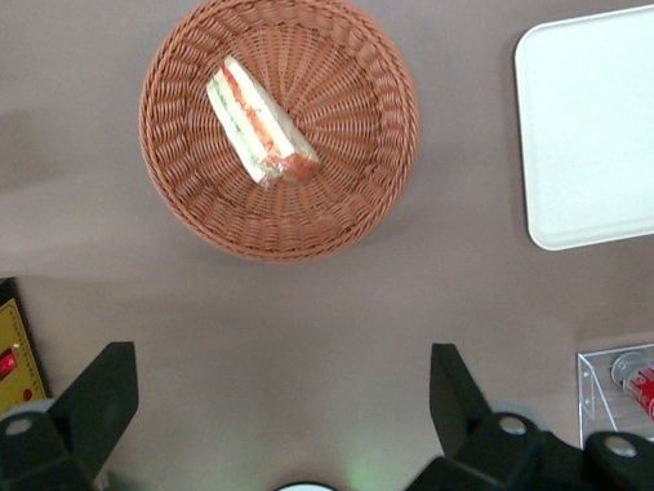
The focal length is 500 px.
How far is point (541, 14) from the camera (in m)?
0.549
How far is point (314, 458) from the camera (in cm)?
68.6
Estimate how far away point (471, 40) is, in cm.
55.6
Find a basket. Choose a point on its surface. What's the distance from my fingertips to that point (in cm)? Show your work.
Where the fingertips would meet: at (287, 350), depth ≈ 16.3 cm
Basket: at (354, 197), depth ≈ 57.5 cm
Forward = object depth - fingertip depth = 57.5 - 16.3 = 41.2 cm
Right of the fingertips ≈ 4.6 cm
Down from the fingertips ≈ -4.5 cm
Straight-line distance = sqrt(forward^2 + right^2 + down^2) = sqrt(41.2^2 + 4.6^2 + (-4.5)^2) = 41.7 cm
